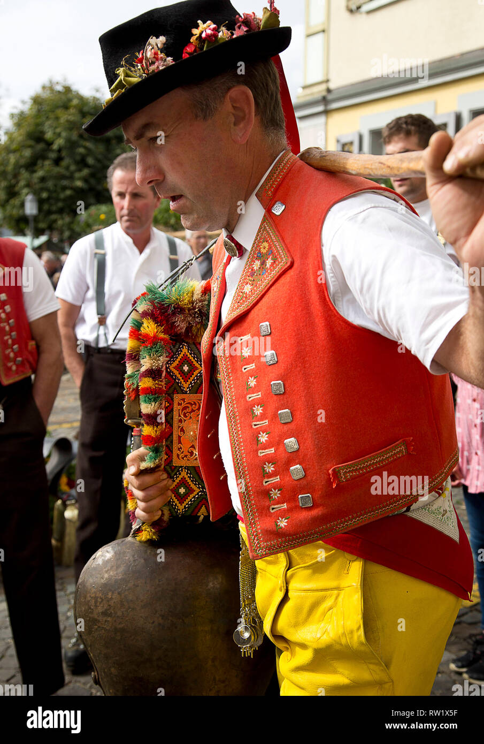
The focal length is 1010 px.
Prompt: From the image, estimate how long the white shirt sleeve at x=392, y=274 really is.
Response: 29.2 cm end to end.

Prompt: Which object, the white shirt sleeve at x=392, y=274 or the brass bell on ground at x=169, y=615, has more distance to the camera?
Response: Looks like the brass bell on ground.

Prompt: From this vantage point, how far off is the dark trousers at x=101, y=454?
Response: About 313.5 cm.

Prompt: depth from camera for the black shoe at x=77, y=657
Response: Maybe 284.4 cm.

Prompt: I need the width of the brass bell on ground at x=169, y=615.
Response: Maybe 38.3 cm.

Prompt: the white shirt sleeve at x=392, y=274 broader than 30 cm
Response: no

